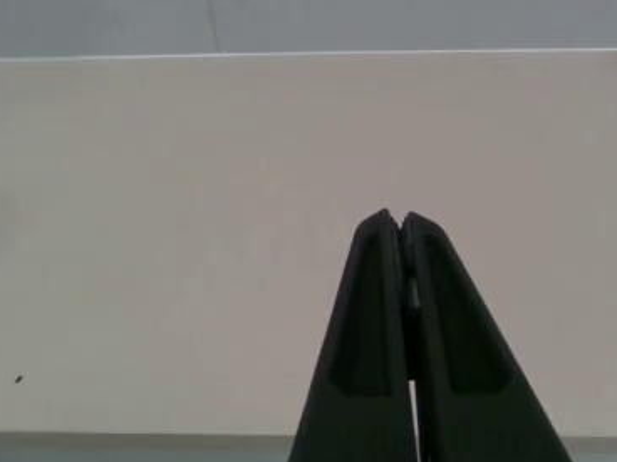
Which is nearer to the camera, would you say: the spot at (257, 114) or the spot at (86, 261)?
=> the spot at (86, 261)
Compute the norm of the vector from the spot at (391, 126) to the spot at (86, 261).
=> 29.3 cm
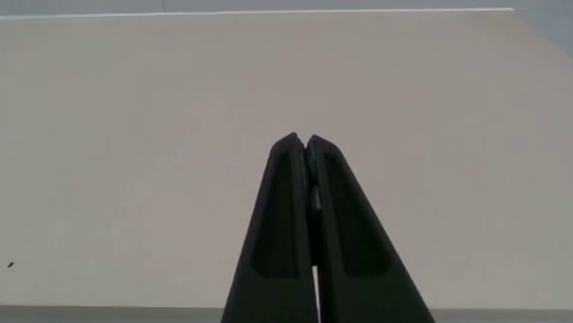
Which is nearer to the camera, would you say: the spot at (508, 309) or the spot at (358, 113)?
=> the spot at (508, 309)
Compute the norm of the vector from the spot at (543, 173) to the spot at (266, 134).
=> 27.1 cm
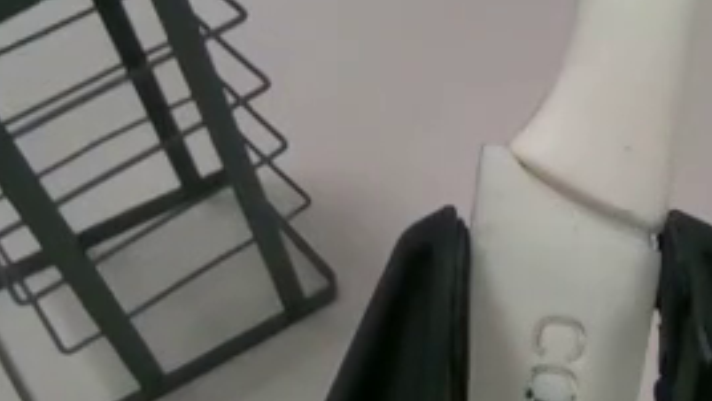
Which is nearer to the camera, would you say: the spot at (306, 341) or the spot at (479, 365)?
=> the spot at (479, 365)
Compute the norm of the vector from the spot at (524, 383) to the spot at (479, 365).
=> 0.7 cm
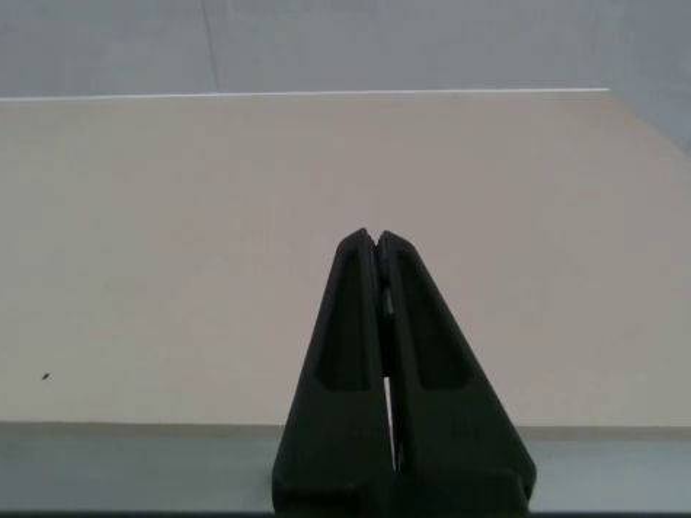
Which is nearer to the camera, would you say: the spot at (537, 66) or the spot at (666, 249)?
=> the spot at (666, 249)
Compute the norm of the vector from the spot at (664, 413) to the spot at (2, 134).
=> 73.3 cm
